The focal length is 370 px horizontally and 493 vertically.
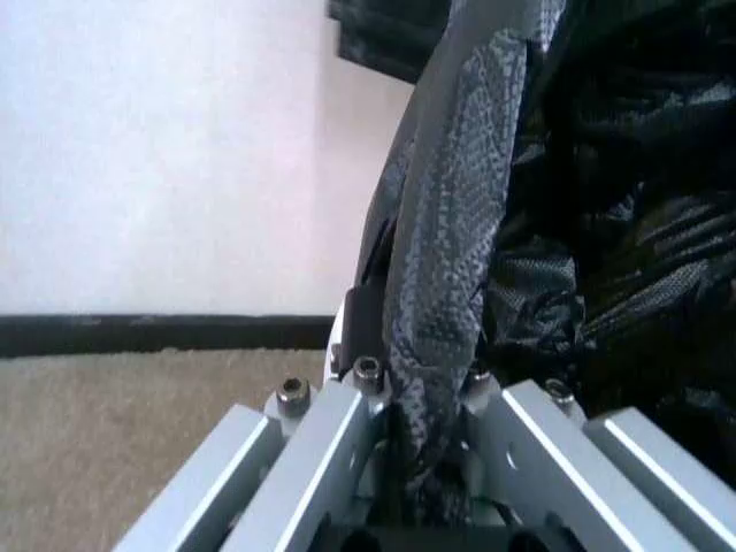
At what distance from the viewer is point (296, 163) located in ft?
1.318

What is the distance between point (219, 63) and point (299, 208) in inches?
5.64

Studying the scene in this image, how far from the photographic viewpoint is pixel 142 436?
0.435m

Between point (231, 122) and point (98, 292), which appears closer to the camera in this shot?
point (231, 122)

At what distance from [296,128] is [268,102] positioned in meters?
0.033

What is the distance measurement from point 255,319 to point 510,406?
1.544 ft

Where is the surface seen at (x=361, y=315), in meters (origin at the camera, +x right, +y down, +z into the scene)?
(-0.001, 0.009, 0.113)

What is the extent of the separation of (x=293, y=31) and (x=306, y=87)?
4.1 cm

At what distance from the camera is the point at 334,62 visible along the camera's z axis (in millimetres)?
355

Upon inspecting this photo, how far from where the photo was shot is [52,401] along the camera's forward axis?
1.404 feet

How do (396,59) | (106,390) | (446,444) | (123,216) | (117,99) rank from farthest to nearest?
(106,390) → (123,216) → (117,99) → (396,59) → (446,444)

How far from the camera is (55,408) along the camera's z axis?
425 millimetres

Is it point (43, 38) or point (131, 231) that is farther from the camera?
point (131, 231)

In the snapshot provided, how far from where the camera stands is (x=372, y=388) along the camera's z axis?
0.090m

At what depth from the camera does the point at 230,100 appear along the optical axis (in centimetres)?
35.0

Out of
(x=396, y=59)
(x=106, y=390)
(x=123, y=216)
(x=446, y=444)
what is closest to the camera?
(x=446, y=444)

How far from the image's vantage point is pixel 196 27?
311 millimetres

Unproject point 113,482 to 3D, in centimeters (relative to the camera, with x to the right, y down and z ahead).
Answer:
(-27.7, 16.8, 40.3)

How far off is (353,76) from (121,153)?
0.761 ft

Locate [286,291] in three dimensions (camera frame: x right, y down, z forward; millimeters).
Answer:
(-106, 14, 498)

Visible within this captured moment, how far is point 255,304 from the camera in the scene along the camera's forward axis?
498mm

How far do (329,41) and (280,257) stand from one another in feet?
0.665

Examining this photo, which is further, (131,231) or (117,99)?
(131,231)
